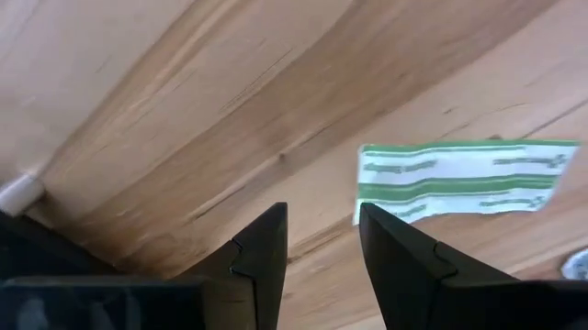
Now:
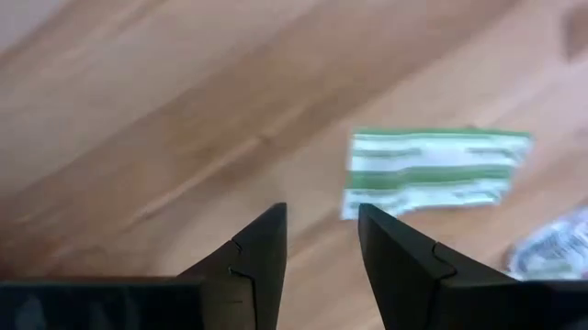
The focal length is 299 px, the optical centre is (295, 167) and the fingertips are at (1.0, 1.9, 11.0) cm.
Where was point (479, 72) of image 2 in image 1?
[500, 85]
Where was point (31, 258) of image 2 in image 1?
[127, 241]
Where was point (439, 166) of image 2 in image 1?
[462, 178]
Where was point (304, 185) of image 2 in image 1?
[319, 196]
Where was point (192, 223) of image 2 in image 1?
[231, 222]
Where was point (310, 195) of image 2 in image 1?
[325, 204]
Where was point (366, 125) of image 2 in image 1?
[374, 142]
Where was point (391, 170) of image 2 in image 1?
[406, 183]
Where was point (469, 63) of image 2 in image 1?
[485, 77]
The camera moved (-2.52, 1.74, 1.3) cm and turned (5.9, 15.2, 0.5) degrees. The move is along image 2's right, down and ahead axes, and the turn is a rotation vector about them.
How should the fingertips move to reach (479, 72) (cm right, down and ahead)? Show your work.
Same point in image 1: (500, 85)
Lens distortion: small
Without the rotation = (500, 85) rotated by (-5.9, -15.2, -0.5) degrees = (396, 124)
Shift in x = 396 - 479 = -83 px
Pixels from centre = 396 - 295 = 101 px
Depth = (focal length * move right - pixels from centre * move ahead) / shift = (299 * (-2.52) - 101 * 1.3) / (-83) = (-753.48 - 131.3) / (-83) = -884.78 / (-83) = 10.7 cm
Right of the camera ≈ 6.7 cm
Down from the camera ≈ -3.5 cm
From the fingertips = (right, down, depth) - fingertips = (6.7, -3.5, 10.7) - (1.0, 1.9, 11.0) = (5.7, -5.4, -0.3) cm
Would the fingertips close on that exact spot? no
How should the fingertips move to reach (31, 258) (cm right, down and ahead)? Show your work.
Same point in image 1: (127, 241)
Lens distortion: small
Without the rotation = (127, 241) rotated by (-5.9, -15.2, -0.5) degrees = (-8, 298)
Shift in y = 298 - 258 = 40 px
Pixels from centre = 298 - 167 = 131 px
Depth = (focal length * move down - pixels from centre * move ahead) / shift = (299 * 1.74 - 131 * 1.3) / 40 = (520.26 - 170.3) / 40 = 349.96 / 40 = 8.7 cm
Right of the camera ≈ -7.9 cm
Down from the camera ≈ 2.7 cm
From the fingertips = (right, down, depth) - fingertips = (-7.9, 2.7, 8.7) - (1.0, 1.9, 11.0) = (-8.9, 0.8, -2.3) cm
Would the fingertips close on that exact spot? no
